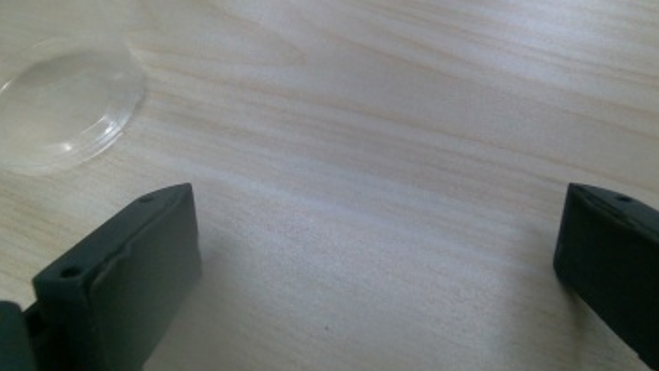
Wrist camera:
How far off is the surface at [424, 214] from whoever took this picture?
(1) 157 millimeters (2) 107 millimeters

(2) 107 millimeters

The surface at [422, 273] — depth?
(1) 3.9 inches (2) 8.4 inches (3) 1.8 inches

(1) 3.9 inches

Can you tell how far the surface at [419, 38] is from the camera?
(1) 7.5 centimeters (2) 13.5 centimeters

(2) 13.5 centimeters

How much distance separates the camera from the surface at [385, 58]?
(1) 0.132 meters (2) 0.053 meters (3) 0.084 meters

(1) 0.132 meters

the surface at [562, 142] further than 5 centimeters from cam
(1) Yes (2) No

(1) Yes

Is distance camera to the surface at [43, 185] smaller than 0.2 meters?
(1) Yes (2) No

(1) Yes

